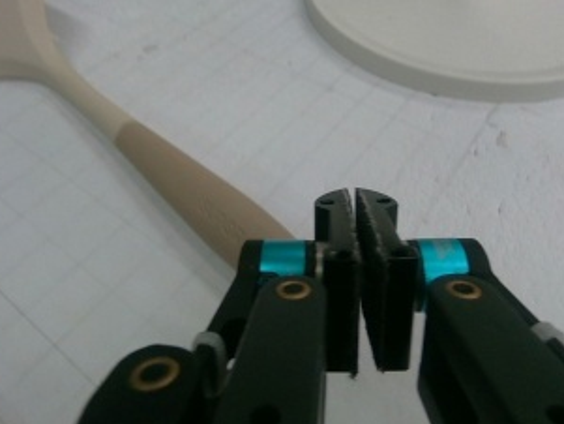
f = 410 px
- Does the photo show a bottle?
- No.
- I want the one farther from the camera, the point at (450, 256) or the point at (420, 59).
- The point at (420, 59).
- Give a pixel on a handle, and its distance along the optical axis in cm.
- (173, 186), 17.0 cm
